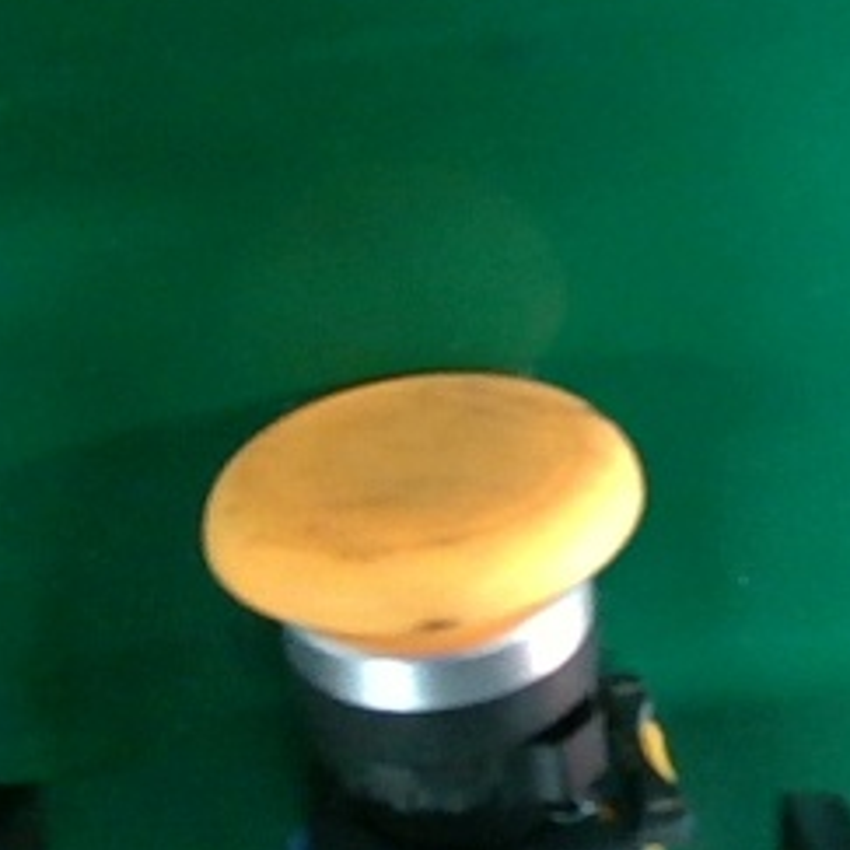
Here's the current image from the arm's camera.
Can the hand, opened 11 millimeters, get around the yellow-capped button? Return a boolean.
False
how long is the yellow-capped button actually, not in the image
I need it in millimeters.
41 millimeters or so.
Work out how far the yellow-capped button is from the camera's viewpoint. I need it in millimeters.
The yellow-capped button sits about 124 millimeters away.
